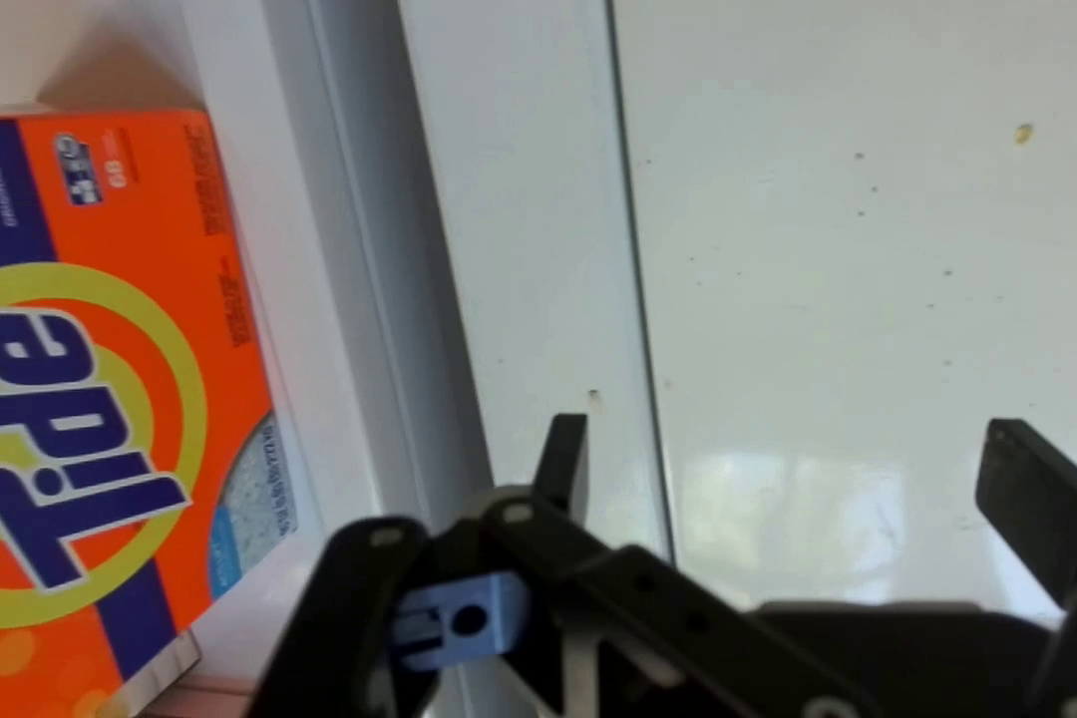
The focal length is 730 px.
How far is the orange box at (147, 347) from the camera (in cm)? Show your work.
Real size: about 23.1 cm
Endpoints: (147, 112), (147, 662)
Size in the image = 662 - 112 = 550 px
Depth = focal length * real size / size in the image = 730 * 23.1 / 550 = 30.7 cm
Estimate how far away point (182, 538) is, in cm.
32.7
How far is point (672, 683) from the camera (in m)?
0.079
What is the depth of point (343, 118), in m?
0.354
